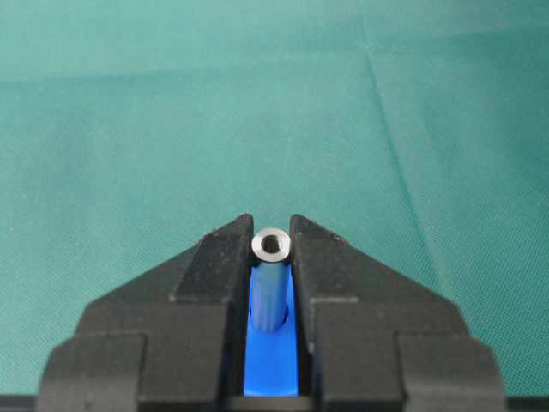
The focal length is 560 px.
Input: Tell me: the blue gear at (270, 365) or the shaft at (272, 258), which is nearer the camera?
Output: the shaft
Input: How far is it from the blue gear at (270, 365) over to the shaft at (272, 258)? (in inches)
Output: ~2.5 inches
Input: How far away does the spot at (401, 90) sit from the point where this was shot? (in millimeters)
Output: ~310 millimeters
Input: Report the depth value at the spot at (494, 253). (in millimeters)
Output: ~261 millimeters
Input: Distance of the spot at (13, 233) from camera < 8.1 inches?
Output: no
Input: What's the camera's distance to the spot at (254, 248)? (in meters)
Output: ~0.140 meters
